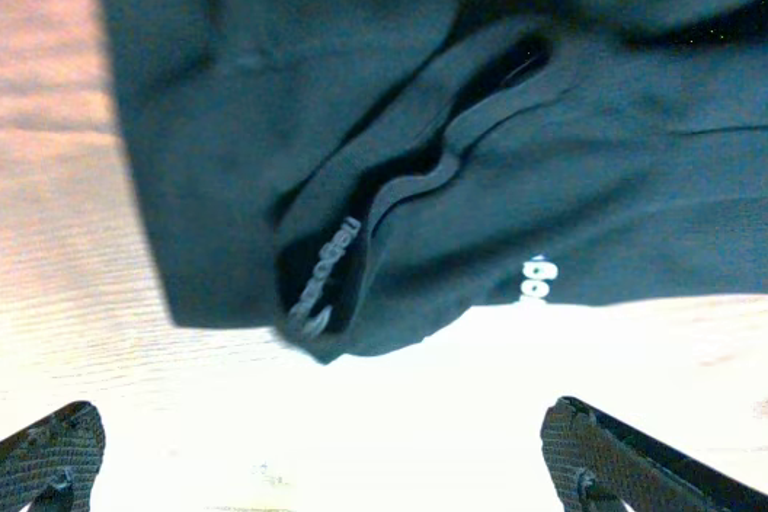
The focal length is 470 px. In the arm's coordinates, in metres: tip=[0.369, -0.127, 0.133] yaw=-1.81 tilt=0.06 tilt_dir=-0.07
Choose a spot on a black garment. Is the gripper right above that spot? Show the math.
Black garment: at (451, 153)
Where the gripper would land: (324, 211)
Gap right in the picture ≈ 0.056 m
Gap up in the picture ≈ 0.028 m
Picture right, in the arm's axes = (cos(yaw), sin(yaw)) = (cos(-1.81), sin(-1.81)) = (-0.237, -0.972)
Picture up, in the arm's axes = (-sin(yaw), cos(yaw)) = (0.972, -0.237)
Move = gap right × picture right + gap up × picture up = 0.056 × (-0.237, -0.972) + 0.028 × (0.972, -0.237) = (0.014, -0.061) m
Goal = tip + move = (0.369, -0.127) + (0.014, -0.061) = (0.383, -0.188) m
Length of the move = √(0.014² + (-0.061)²) = 0.063 m
Lined up (within 0.02 m)? 0.063 ≥ 0.02, so no
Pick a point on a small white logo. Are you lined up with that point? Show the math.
Small white logo: at (541, 271)
Where the gripper would land: (324, 211)
Gap right in the picture ≈ 0.108 m
Gap up in the picture ≈ -0.029 m
Picture right, in the arm's axes = (cos(yaw), sin(yaw)) = (cos(-1.81), sin(-1.81)) = (-0.237, -0.972)
Picture up, in the arm's axes = (-sin(yaw), cos(yaw)) = (0.972, -0.237)
Move = gap right × picture right + gap up × picture up = 0.108 × (-0.237, -0.972) + (-0.029) × (0.972, -0.237) = (-0.054, -0.098) m
Goal = tip + move = (0.369, -0.127) + (-0.054, -0.098) = (0.315, -0.225) m
Length of the move = √((-0.054)² + (-0.098)²) = 0.112 m
Lined up (within 0.02 m)? 0.112 ≥ 0.02, so no
